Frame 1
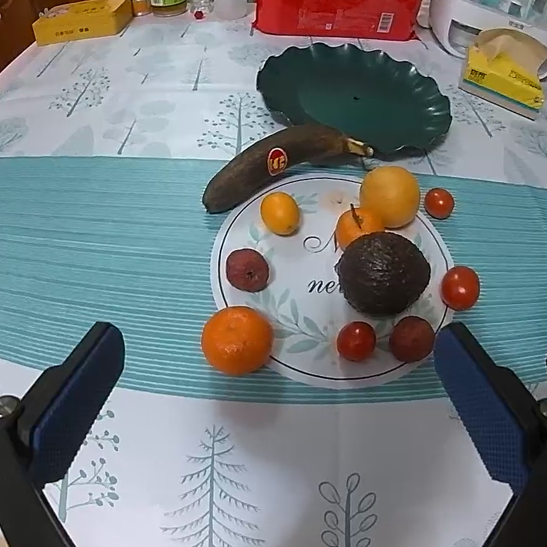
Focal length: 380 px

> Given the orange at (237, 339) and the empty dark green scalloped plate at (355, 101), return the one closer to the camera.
orange
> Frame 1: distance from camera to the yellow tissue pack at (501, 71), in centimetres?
46.5
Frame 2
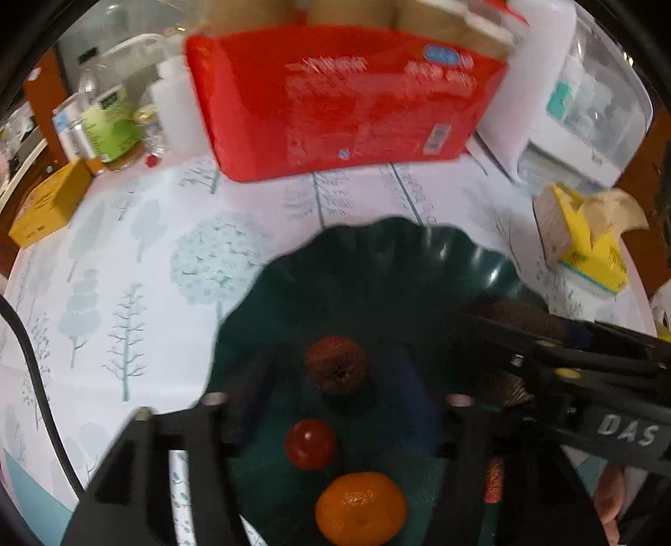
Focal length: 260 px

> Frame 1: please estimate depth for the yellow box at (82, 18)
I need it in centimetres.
55.4
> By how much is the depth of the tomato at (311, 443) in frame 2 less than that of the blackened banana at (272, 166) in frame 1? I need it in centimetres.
22.6
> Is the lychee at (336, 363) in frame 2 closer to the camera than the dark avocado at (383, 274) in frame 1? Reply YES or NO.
YES
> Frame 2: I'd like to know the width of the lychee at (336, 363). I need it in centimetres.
2.9
